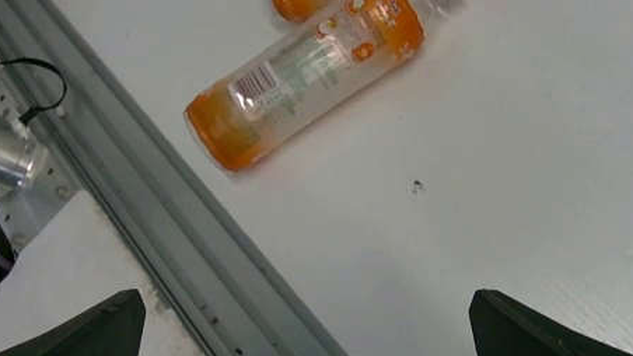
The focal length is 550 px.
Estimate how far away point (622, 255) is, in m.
0.33
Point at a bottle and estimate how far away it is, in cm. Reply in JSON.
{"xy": [371, 30], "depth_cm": 37.0}
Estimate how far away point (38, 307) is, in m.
0.48
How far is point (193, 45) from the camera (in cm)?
49.5
